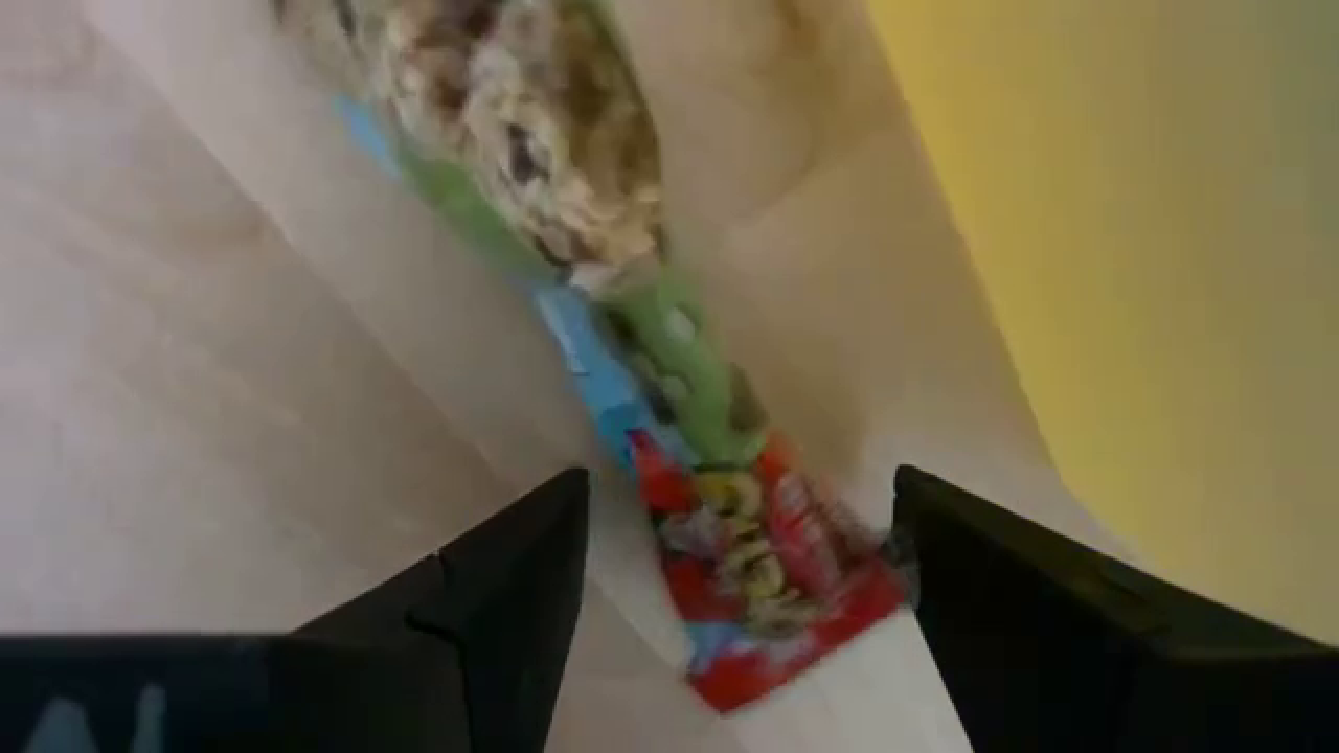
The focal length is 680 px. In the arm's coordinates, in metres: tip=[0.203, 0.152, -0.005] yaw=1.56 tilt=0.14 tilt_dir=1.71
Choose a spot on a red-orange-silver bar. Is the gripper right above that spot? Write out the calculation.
Red-orange-silver bar: at (720, 532)
Where the gripper would land: (739, 494)
Gap right in the picture ≈ -0.004 m
Gap up in the picture ≈ -0.004 m
Picture right, in the arm's axes = (cos(yaw), sin(yaw)) = (cos(1.56), sin(1.56)) = (0.011, 1.000)
Picture up, in the arm's axes = (-sin(yaw), cos(yaw)) = (-1.000, 0.011)
Move = gap right * picture right + gap up * picture up = -0.004 * (0.011, 1.000) + (-0.004) * (-1.000, 0.011) = (0.004, -0.004) m
Target = tip + move = (0.203, 0.152) + (0.004, -0.004) = (0.207, 0.148) m
Length of the move = sqrt(0.004^2 + (-0.004)^2) = 0.006 m
Lined up (within 0.02 m)? 0.006 < 0.02, so yes
